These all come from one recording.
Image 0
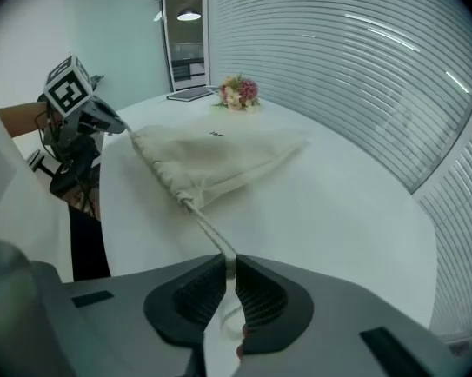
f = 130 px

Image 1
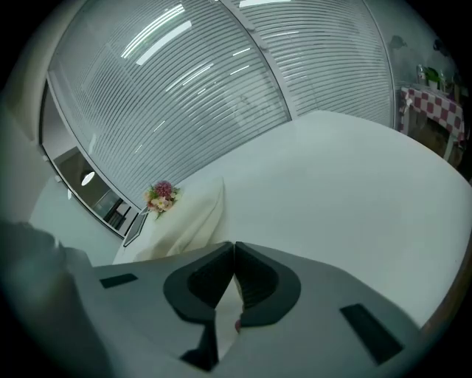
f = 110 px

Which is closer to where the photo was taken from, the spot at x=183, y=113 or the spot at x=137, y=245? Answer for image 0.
The spot at x=137, y=245.
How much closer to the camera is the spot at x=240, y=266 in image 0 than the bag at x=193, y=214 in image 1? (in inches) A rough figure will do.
7 inches.
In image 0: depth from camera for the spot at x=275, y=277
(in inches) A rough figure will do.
Approx. 3 inches.
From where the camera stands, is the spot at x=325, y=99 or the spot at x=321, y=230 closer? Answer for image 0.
The spot at x=321, y=230.
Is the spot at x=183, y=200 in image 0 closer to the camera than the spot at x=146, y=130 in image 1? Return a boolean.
True
